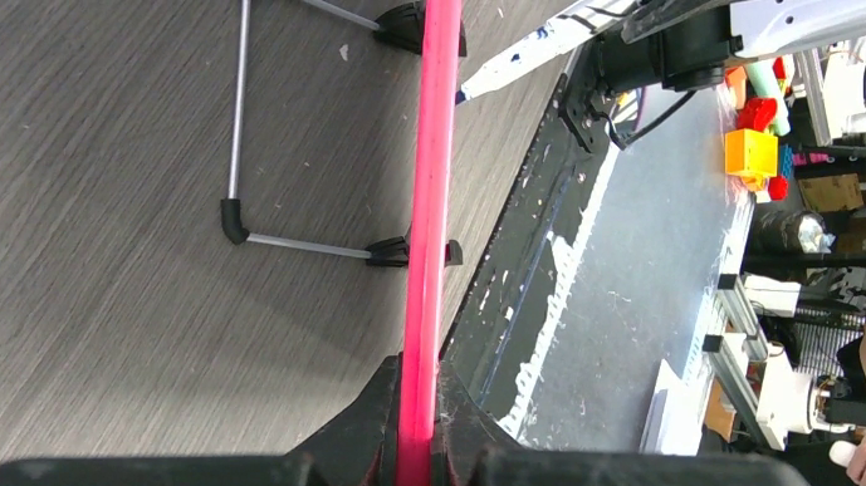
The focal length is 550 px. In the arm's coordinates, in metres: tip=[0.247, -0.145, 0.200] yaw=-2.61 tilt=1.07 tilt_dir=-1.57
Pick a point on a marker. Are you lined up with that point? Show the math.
Marker: at (548, 49)
Spot straight below the gripper: (175, 334)
Gap right in the image ≈ 0.027 m
Gap up in the image ≈ 0.087 m
Image right, in the arm's axes = (cos(yaw), sin(yaw)) = (cos(-2.61), sin(-2.61)) = (-0.862, -0.507)
Image up, in the arm's axes = (-sin(yaw), cos(yaw)) = (0.507, -0.862)
Move = gap right × image right + gap up × image up = 0.027 × (-0.862, -0.507) + 0.087 × (0.507, -0.862) = (0.021, -0.089) m
New position = tip + move = (0.247, -0.145) + (0.021, -0.089) = (0.268, -0.234) m
Distance to move = √(0.021² + (-0.089)²) = 0.091 m
Lined up (within 0.02 m)? 0.091 ≥ 0.02, so no
